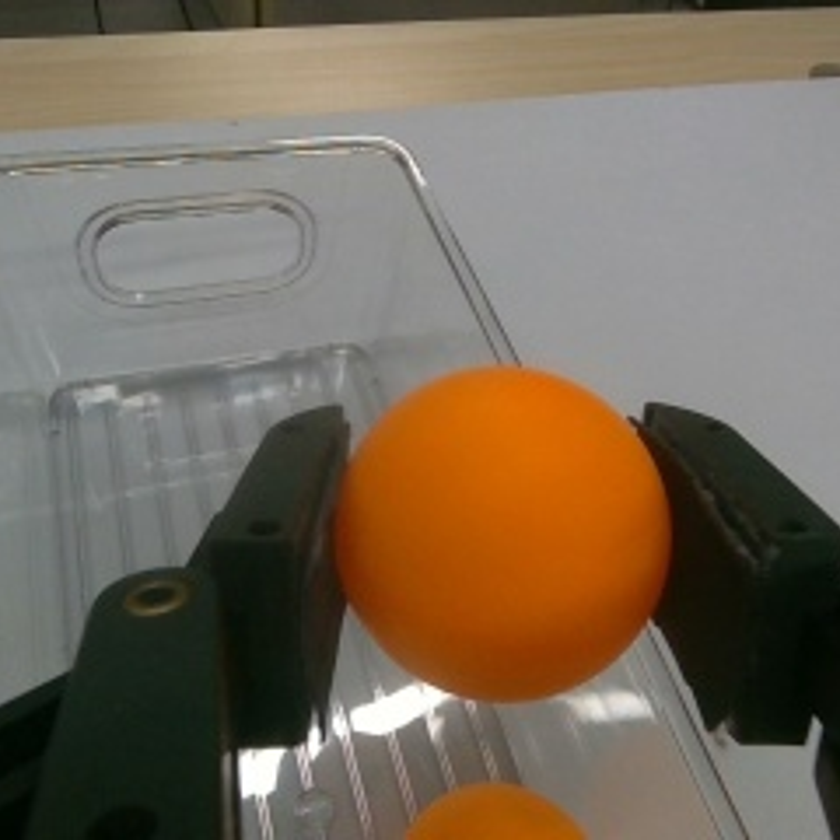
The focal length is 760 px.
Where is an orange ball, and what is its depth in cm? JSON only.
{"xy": [505, 533], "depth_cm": 6.8}
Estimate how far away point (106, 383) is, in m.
0.215
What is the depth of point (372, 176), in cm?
18.7
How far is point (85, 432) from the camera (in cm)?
20.6
